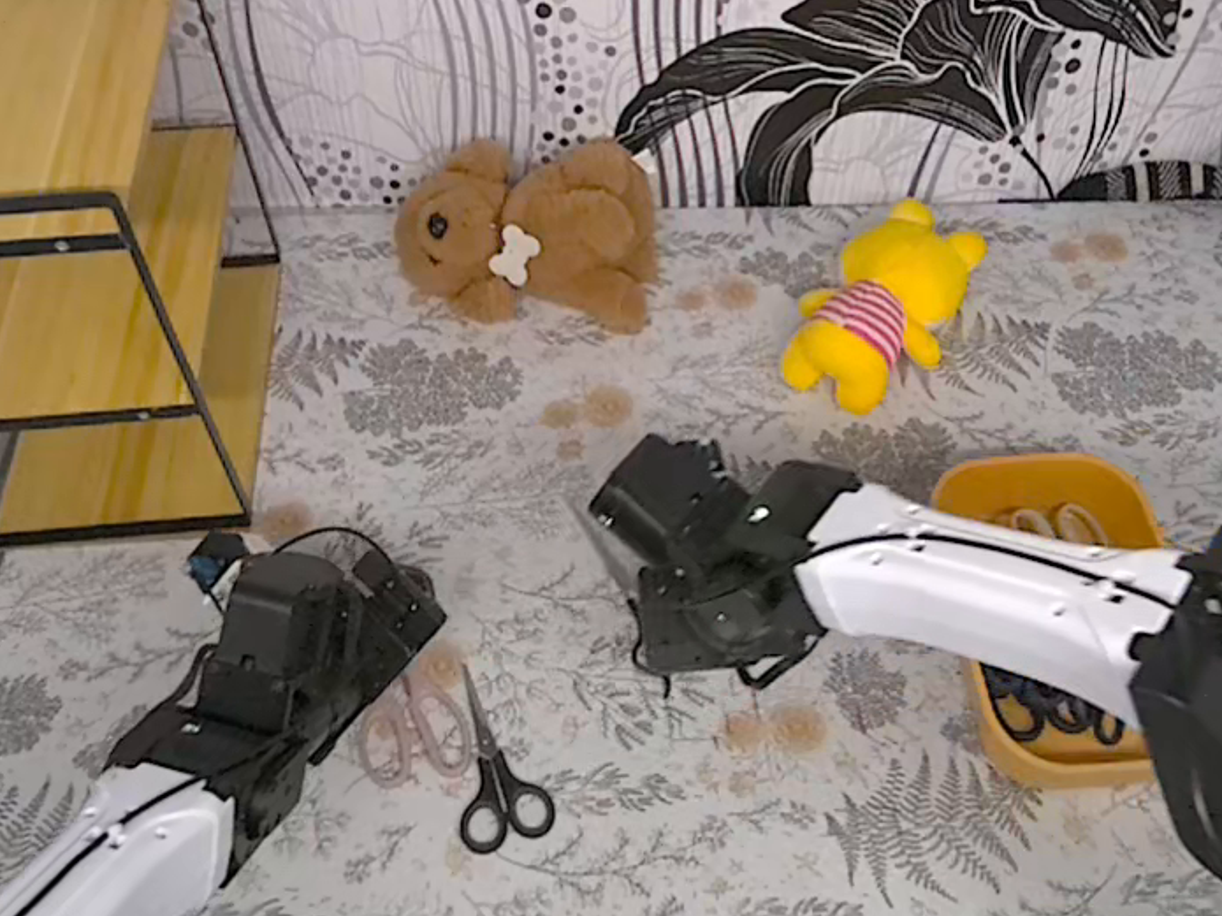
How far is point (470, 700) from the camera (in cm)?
93.1
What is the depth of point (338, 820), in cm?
87.7
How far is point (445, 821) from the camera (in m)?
0.875
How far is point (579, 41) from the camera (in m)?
1.136
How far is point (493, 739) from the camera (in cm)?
90.7
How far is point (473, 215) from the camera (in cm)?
110.4
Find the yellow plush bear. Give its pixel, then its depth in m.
(904, 282), 1.093 m
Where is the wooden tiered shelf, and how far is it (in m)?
(53, 127), 0.808 m
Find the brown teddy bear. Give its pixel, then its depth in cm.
(575, 239), 108.0 cm
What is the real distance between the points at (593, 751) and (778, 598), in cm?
31.7
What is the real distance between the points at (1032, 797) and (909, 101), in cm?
61.2
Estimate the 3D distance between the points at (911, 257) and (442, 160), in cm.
44.6
